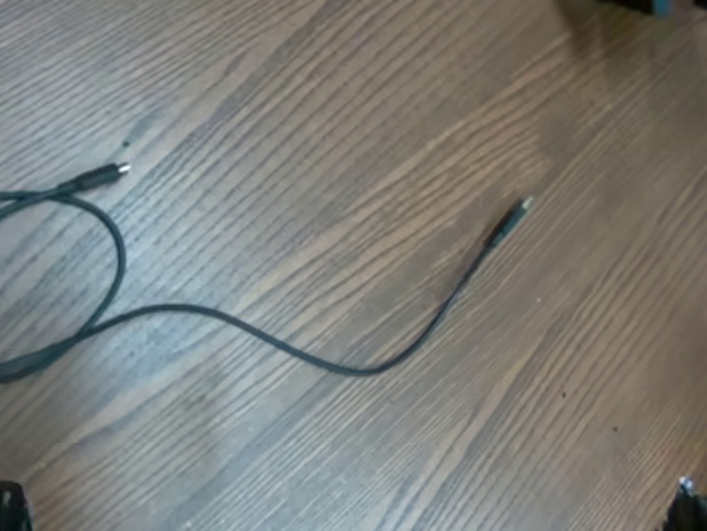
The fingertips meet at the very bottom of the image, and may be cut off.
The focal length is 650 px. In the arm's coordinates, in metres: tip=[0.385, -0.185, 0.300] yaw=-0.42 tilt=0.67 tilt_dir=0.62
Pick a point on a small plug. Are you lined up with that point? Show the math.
Small plug: at (521, 209)
Going straight down, the gripper lands at: (158, 400)
Offset right in the picture ≈ 0.252 m
Offset up in the picture ≈ 0.138 m
Picture right, in the arm's axes = (cos(yaw), sin(yaw)) = (cos(-0.42), sin(-0.42)) = (0.913, -0.408)
Picture up, in the arm's axes = (-sin(yaw), cos(yaw)) = (0.408, 0.913)
Move = offset right × picture right + offset up × picture up = 0.252 × (0.913, -0.408) + 0.138 × (0.408, 0.913) = (0.286, 0.023) m
Target = tip + move = (0.385, -0.185) + (0.286, 0.023) = (0.671, -0.162) m
Length of the move = √(0.286² + 0.023²) = 0.287 m
Lined up (within 0.02 m)? 0.287 ≥ 0.02, so no
